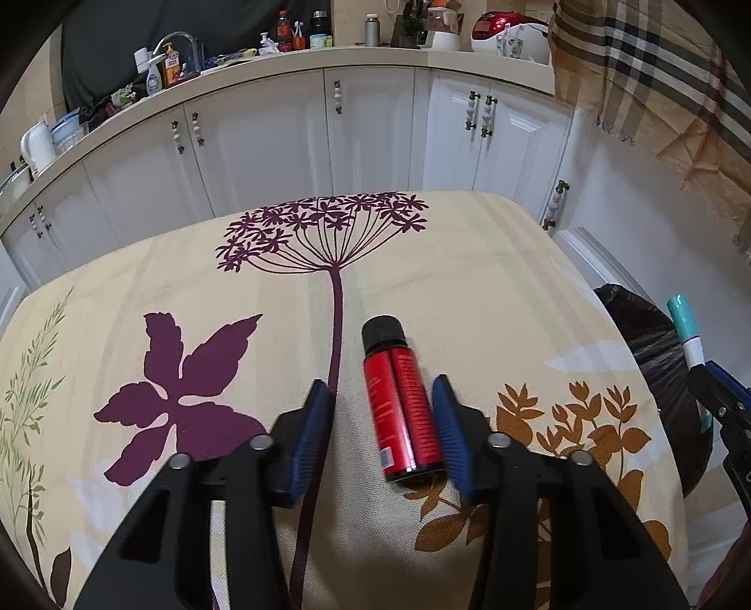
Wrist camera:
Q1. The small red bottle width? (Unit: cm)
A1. 2.3

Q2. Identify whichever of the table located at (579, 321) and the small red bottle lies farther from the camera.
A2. table

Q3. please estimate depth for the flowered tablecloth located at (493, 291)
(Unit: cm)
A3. 16.5

